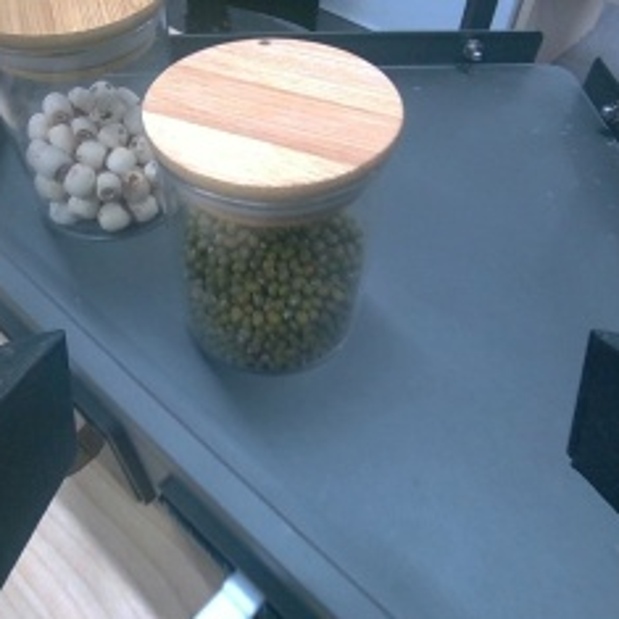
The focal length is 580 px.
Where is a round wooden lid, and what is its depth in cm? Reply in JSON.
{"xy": [272, 111], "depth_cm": 15.3}
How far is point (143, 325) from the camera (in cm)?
21.3
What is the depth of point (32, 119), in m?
0.190
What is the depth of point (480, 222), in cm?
24.0
